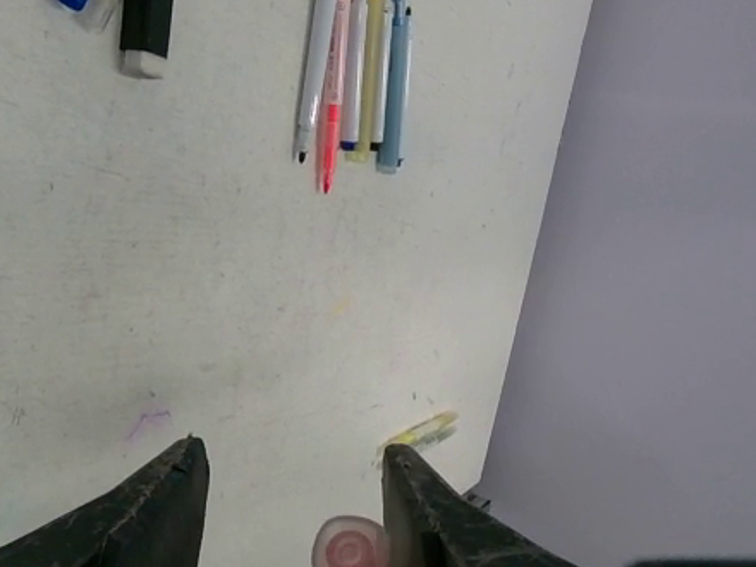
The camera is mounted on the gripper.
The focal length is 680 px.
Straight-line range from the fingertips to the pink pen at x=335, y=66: 251 mm.
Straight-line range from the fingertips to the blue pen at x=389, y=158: 296 mm.
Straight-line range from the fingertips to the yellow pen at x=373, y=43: 282 mm.
